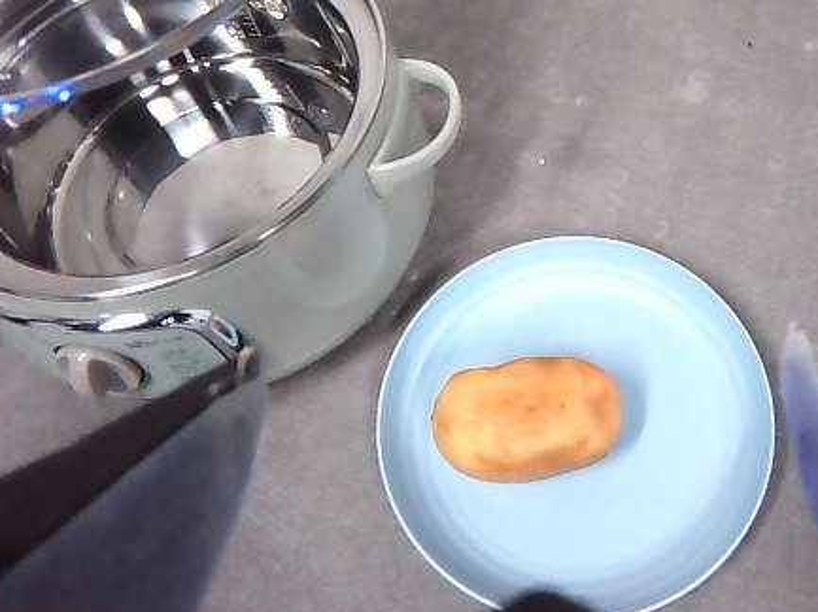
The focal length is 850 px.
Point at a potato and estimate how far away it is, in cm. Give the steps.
Position in the image: (533, 418)
Opposite edges: (433, 419), (620, 419)
Apparent span = 620 - 433 = 187 px
Physical span: about 9.0 cm
Depth = focal length * physical span / apparent span = 850 * 9.0 / 187 = 40.9 cm
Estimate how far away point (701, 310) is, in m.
0.463
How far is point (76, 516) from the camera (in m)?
0.082
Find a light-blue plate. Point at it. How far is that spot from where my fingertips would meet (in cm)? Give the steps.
Where the fingertips would meet: pixel (528, 373), depth: about 13.4 cm
Light-blue plate: pixel (620, 533), depth: about 41.5 cm
Forward = object depth - fingertip depth = 41.5 - 13.4 = 28.1 cm
Right of the fingertips: about 4.5 cm
Down from the fingertips: about 13.2 cm
Straight-line distance = sqrt(forward^2 + right^2 + down^2) = sqrt(28.1^2 + 4.5^2 + 13.2^2) = 31.4 cm
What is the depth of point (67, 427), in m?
0.475
